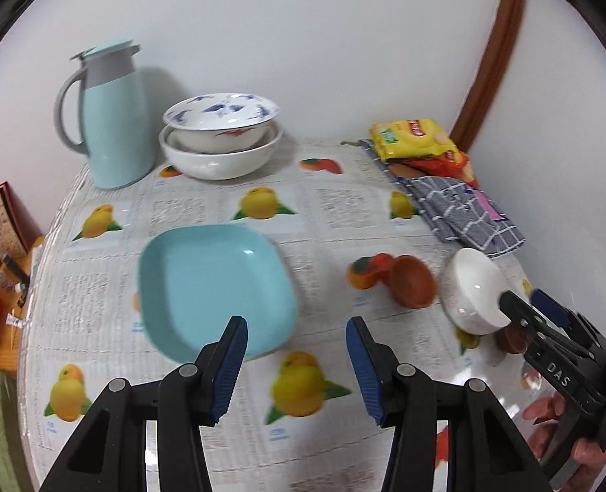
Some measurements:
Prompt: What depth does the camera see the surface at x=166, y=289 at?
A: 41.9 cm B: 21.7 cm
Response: B: 21.7 cm

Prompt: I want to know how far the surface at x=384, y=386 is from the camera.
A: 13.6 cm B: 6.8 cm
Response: B: 6.8 cm

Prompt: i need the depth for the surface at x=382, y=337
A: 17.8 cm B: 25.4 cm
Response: B: 25.4 cm

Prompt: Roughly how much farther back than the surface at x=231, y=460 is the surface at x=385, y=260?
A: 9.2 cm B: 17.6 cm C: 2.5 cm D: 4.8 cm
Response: B: 17.6 cm

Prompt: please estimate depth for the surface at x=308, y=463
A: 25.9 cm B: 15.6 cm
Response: B: 15.6 cm

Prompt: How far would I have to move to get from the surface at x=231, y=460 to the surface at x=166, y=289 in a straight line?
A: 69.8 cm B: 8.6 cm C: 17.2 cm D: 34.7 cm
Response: C: 17.2 cm

